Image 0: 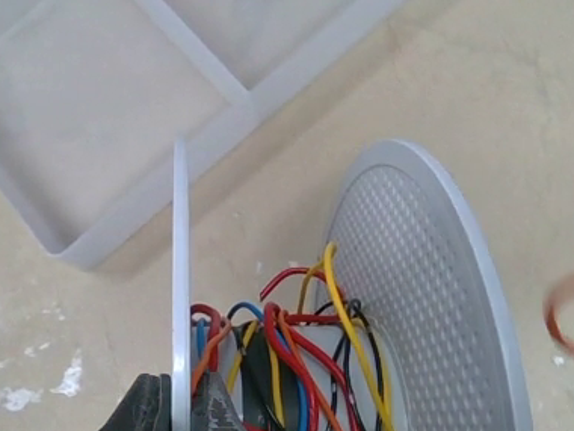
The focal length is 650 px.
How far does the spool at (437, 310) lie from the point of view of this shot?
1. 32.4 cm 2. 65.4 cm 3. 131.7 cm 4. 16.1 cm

4

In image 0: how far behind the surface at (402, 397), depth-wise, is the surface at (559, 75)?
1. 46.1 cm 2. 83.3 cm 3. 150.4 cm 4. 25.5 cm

4

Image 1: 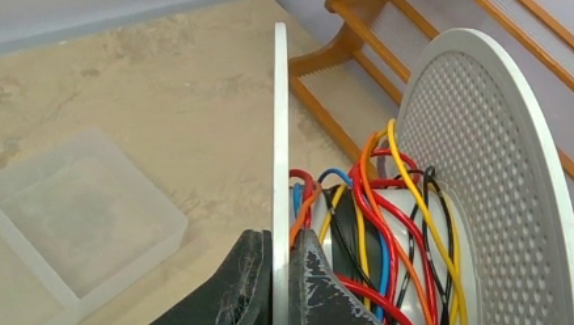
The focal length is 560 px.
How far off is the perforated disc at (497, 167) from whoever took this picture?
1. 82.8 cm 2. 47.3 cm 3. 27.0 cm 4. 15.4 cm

4

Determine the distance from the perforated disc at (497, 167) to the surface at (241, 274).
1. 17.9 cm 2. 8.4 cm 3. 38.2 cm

2

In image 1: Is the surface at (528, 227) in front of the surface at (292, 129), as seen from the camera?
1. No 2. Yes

2

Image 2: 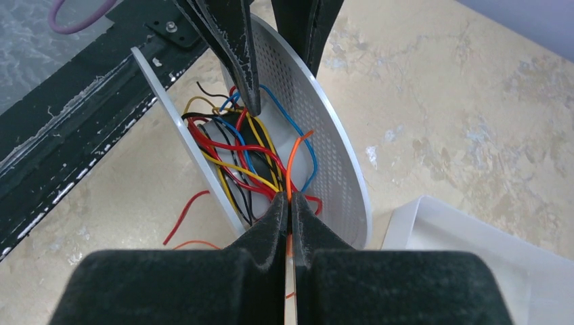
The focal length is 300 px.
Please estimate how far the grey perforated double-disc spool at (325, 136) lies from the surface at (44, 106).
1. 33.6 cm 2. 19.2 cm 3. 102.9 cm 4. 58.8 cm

1

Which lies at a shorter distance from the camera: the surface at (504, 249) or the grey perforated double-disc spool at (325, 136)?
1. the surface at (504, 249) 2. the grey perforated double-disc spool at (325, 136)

2

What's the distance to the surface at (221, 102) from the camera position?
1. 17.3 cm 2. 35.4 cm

2

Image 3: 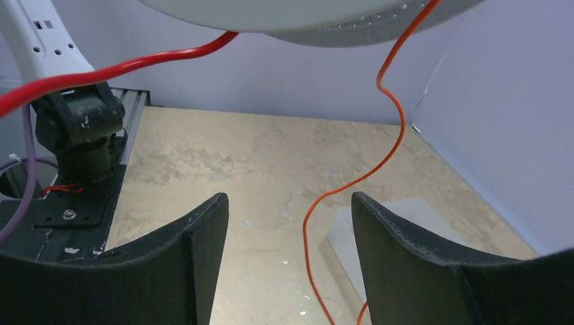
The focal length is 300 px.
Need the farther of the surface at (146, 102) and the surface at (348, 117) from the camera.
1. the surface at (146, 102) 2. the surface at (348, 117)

2

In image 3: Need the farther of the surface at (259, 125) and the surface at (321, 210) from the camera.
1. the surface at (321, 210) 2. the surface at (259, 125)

2

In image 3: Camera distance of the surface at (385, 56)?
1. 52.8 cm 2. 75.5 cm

2

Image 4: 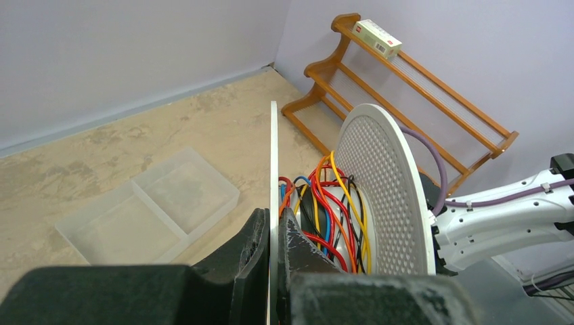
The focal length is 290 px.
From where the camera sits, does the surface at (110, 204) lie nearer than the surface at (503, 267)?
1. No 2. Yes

2

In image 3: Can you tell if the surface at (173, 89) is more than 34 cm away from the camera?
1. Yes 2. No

1

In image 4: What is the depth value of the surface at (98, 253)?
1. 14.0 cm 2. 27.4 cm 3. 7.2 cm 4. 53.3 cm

4

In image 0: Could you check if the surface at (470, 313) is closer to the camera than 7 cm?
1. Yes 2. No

2

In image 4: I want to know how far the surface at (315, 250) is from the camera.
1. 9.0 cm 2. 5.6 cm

1

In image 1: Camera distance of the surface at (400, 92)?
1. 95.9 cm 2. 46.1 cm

1

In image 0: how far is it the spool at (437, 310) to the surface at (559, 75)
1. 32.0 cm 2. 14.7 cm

1

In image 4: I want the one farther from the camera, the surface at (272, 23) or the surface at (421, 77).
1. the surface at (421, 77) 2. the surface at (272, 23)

2

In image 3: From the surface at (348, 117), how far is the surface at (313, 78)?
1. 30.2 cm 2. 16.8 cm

2

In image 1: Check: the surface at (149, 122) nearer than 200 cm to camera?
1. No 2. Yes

2

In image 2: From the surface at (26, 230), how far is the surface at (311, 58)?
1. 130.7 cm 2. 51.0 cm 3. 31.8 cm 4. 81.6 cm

3

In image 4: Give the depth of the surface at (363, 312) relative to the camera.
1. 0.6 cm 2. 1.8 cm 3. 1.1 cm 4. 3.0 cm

4

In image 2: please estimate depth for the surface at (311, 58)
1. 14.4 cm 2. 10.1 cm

1

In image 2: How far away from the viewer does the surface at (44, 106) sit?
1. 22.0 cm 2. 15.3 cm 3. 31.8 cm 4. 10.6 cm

3

